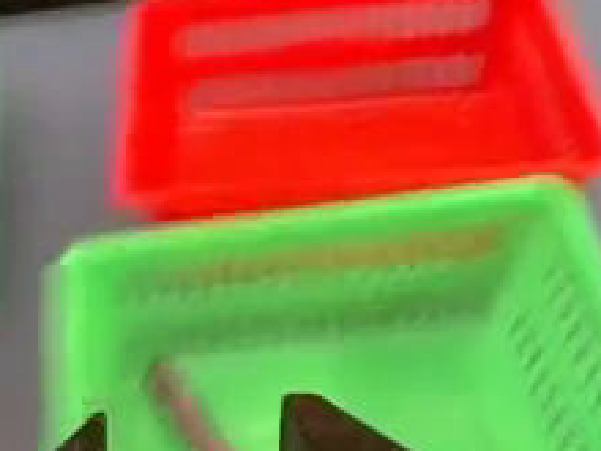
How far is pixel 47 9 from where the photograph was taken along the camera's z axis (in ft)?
1.440

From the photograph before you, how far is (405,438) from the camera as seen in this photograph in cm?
28.3

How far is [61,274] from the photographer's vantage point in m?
0.259

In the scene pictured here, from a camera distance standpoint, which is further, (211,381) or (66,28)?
(66,28)

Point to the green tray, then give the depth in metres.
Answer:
(575, 370), 0.264 metres

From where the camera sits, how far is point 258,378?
0.296m

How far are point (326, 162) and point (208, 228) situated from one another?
108mm

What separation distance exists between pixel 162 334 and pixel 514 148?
0.155 metres

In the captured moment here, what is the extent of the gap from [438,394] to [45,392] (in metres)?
0.129

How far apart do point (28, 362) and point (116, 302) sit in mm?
54

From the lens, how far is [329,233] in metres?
0.272

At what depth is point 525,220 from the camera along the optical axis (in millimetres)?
282

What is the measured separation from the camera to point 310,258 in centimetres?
27.8

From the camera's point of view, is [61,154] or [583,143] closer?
[583,143]

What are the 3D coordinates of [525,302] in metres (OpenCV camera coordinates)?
(0.065, 0.024, 0.289)

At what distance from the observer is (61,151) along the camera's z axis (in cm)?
37.1

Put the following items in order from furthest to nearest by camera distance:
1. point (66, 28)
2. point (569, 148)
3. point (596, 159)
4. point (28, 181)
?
point (66, 28), point (28, 181), point (569, 148), point (596, 159)

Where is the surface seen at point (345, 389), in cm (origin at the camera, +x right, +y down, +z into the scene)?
(1.3, 5.3, 29.4)
